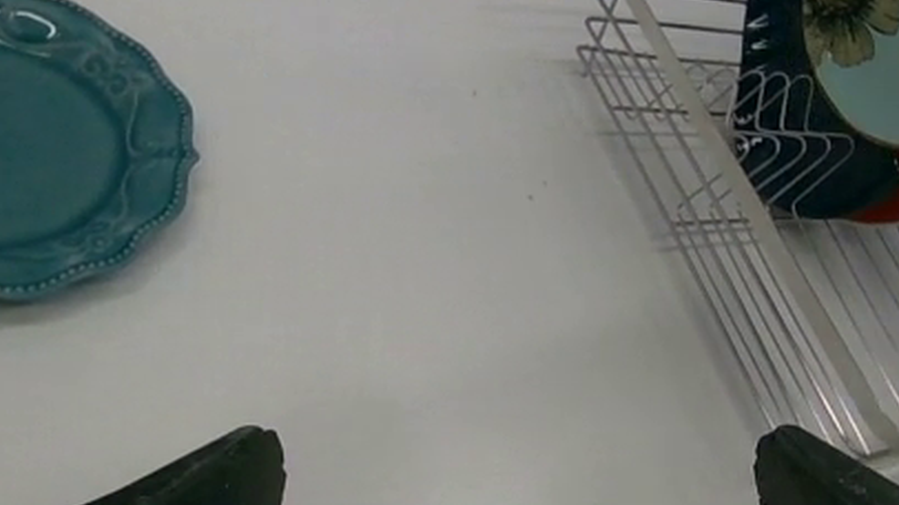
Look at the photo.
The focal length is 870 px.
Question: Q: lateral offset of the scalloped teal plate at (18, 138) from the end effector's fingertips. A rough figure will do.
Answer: Left by 26 cm.

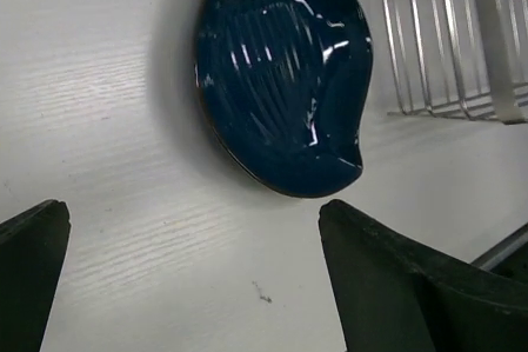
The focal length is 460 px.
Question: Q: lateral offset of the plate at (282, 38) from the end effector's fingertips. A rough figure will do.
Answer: Right by 5 cm.

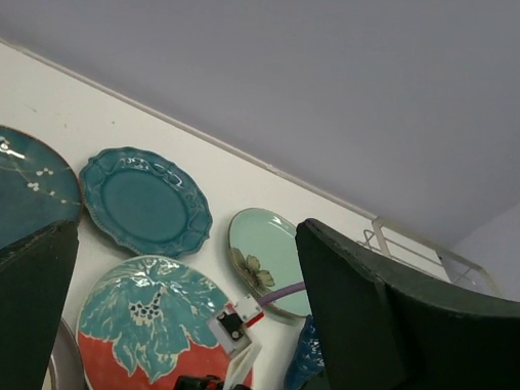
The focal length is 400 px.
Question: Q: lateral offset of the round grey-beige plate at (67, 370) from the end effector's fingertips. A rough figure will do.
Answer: Left by 12 cm.

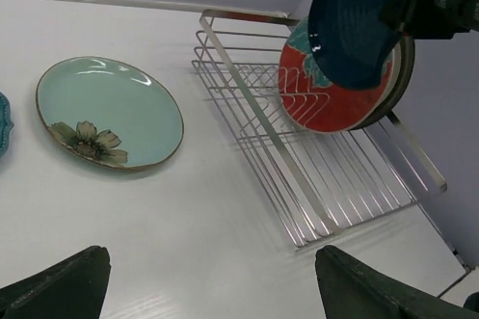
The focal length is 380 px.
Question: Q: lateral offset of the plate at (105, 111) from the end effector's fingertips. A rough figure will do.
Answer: Left by 16 cm.

